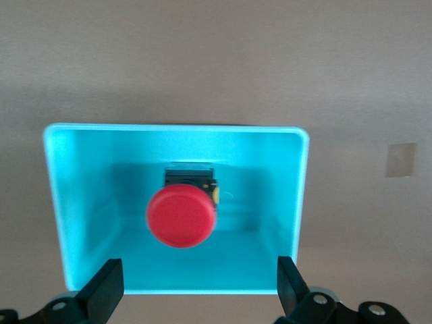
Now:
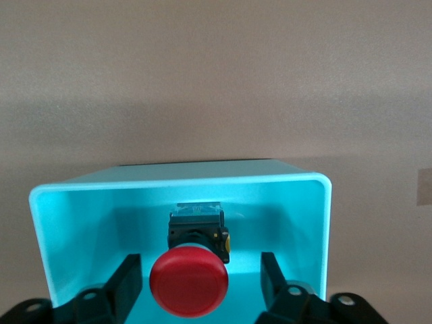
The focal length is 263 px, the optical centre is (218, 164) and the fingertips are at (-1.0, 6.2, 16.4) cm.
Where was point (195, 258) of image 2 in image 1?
[188, 194]
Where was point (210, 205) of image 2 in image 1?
[202, 164]
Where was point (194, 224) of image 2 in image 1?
[187, 175]
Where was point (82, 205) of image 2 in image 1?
[87, 149]
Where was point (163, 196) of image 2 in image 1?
[159, 153]
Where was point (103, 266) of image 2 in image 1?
[102, 208]
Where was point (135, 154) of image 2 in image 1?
[135, 113]
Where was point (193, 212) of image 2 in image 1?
[186, 168]
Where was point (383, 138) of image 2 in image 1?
[359, 114]
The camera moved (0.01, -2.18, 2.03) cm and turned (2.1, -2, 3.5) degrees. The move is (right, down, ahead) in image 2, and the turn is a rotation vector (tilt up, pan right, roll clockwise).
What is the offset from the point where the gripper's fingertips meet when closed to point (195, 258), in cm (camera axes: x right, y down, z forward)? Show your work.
Match in image 1: (188, 194)
Lens distortion: small
With the camera's turn undone = (188, 194) rotated by (-2.1, 2, -3.5) degrees = (199, 205)
Shift in y = 205 - 258 = -53 px
Pixels from centre = 205 - 164 = 41 px
Depth = (focal length * move down - pixels from centre * move ahead) / shift = (263 * (-2.18) - 41 * 2.03) / (-53) = (-573.34 - 83.23) / (-53) = -656.57 / (-53) = 12.4 cm
Right of the camera = (x - centre x) * depth / focal length = (195 - 218) * 12.4 / 263 = -1.1 cm
Down from the camera = (y - centre y) * depth / focal length = (258 - 164) * 12.4 / 263 = 4.4 cm
From the fingertips = (right, down, depth) - fingertips = (-1.1, 4.4, 12.4) - (-1.0, 6.2, 16.4) = (-0.1, -1.8, -4.0) cm
Would the fingertips close on that exact spot? no
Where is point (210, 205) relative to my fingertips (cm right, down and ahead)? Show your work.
Match in image 1: (202, 164)
Lens distortion: small
With the camera's turn undone = (202, 164) rotated by (-2.1, 2, -3.5) degrees = (212, 174)
Shift in y = 174 - 205 = -31 px
Pixels from centre = 174 - 164 = 10 px
Depth = (focal length * move down - pixels from centre * move ahead) / shift = (263 * (-2.18) - 10 * 2.03) / (-31) = (-573.34 - 20.3) / (-31) = -593.64 / (-31) = 19.1 cm
Right of the camera = (x - centre x) * depth / focal length = (210 - 218) * 19.1 / 263 = -0.6 cm
Down from the camera = (y - centre y) * depth / focal length = (205 - 164) * 19.1 / 263 = 3.0 cm
From the fingertips = (right, down, depth) - fingertips = (-0.6, 3.0, 19.1) - (-1.0, 6.2, 16.4) = (0.4, -3.2, 2.7) cm
Would the fingertips close on that exact spot? no
